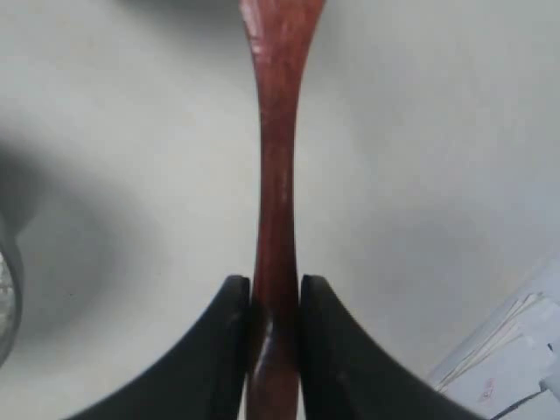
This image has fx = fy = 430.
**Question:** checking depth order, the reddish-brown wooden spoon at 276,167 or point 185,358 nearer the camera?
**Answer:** Point 185,358.

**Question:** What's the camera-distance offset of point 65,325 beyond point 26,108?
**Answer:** About 62 mm.

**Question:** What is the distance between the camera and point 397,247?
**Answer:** About 339 mm.

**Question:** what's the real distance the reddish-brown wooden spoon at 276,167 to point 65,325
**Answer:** About 216 mm.

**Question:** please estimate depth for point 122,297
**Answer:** About 261 mm.

